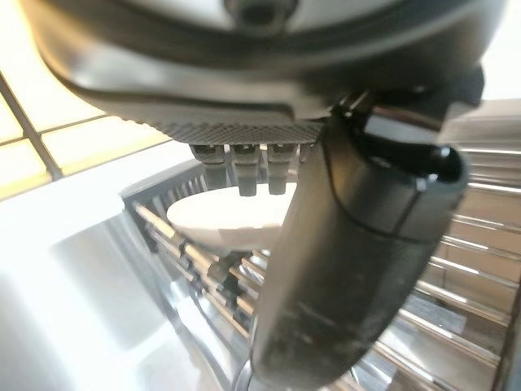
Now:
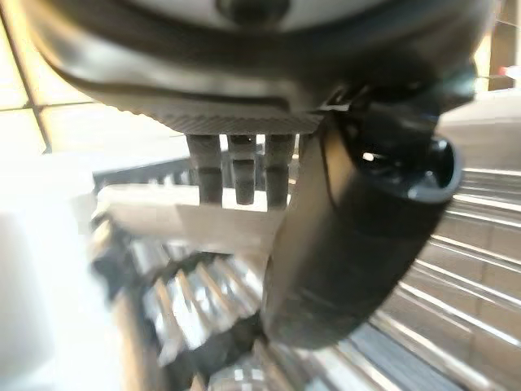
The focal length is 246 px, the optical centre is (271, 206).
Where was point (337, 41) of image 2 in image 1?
on the gripper
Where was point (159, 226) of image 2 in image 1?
[245, 248]
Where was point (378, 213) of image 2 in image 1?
on the gripper
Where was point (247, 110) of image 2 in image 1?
on the gripper
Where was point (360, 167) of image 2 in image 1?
on the gripper
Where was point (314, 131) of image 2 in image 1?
on the gripper
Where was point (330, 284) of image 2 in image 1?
on the gripper
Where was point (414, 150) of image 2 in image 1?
on the gripper
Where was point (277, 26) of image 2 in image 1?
on the gripper
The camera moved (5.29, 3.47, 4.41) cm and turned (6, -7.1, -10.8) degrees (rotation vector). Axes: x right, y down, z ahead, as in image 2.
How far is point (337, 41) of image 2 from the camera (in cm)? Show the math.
Match in image 1: it moves with the camera, so can't triangulate
Depth ~ 4.5 cm
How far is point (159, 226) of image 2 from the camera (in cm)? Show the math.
Match in image 1: (245, 248)
Lens distortion: small
Without the rotation = (245, 248) rotated by (-6, 7.1, 10.8) degrees = (265, 272)
Disparity in x = 265 - 159 = 106 px
Pixels from centre = 265 - 271 = -6 px
Depth = (focal length * move right - pixels from centre * move ahead) / disparity = (246 * 5.29 - (-6) * 4.41) / 106 = (1301.34 - (-26.46)) / 106 = 1327.8 / 106 = 12.5 cm
